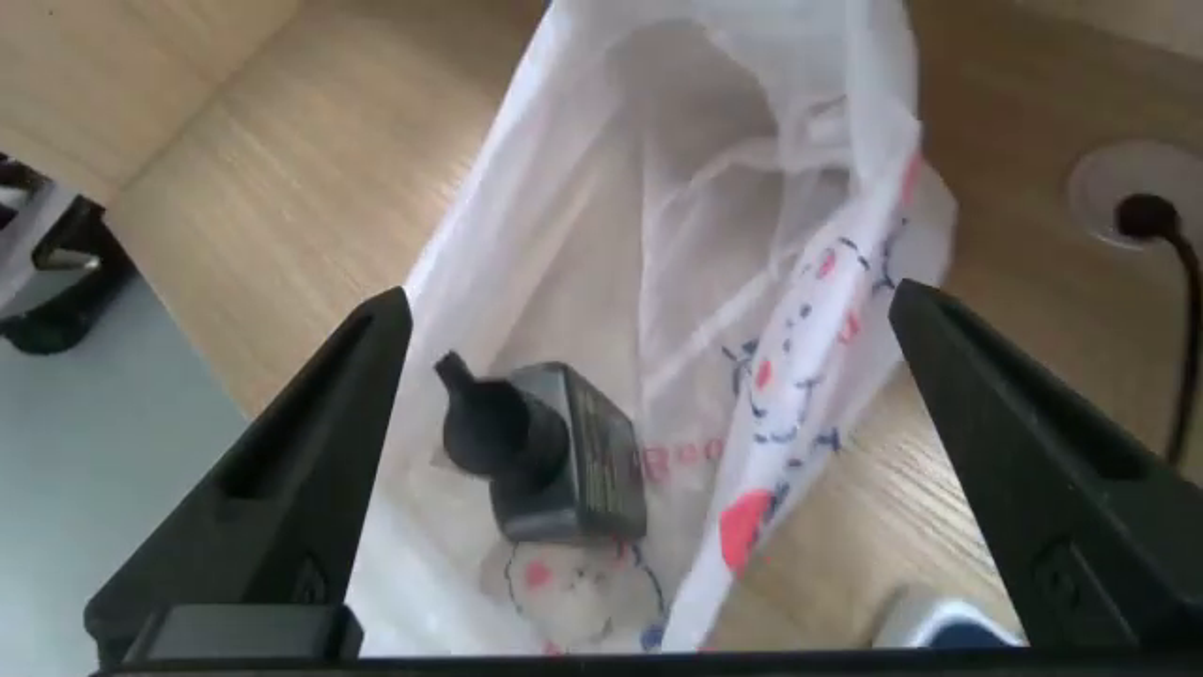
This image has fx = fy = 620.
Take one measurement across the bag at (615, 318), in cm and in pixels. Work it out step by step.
Actual size ≈ 18.1 cm
Opposite edges: (441, 228), (845, 437)
Apparent size = √((845 - 441)² + (437 - 228)²) = 455 px
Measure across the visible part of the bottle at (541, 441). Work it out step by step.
Actual size ≈ 6.1 cm
Opposite edges: (541, 363), (541, 540)
Apparent size = 540 - 363 = 177 px
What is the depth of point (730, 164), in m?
0.34
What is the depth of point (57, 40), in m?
0.42
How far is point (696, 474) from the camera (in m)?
0.28
